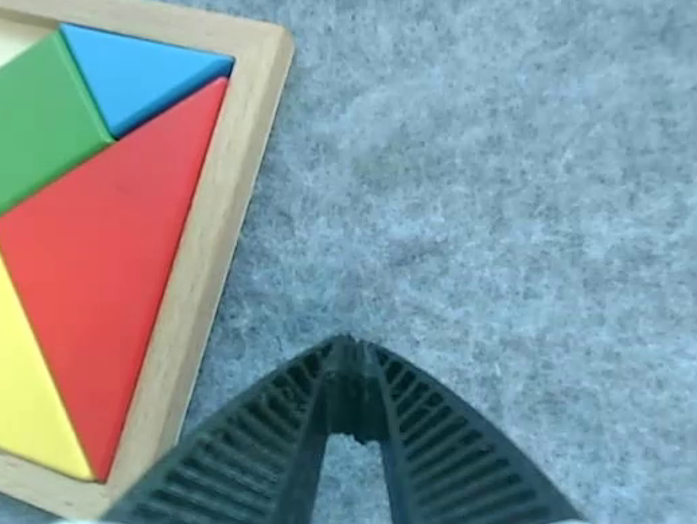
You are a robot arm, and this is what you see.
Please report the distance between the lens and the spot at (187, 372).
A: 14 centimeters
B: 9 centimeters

A

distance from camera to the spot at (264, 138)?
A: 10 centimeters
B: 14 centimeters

B

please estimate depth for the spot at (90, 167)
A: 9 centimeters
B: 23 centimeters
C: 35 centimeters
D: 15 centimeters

D

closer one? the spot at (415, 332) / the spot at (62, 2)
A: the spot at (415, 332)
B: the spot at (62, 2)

A

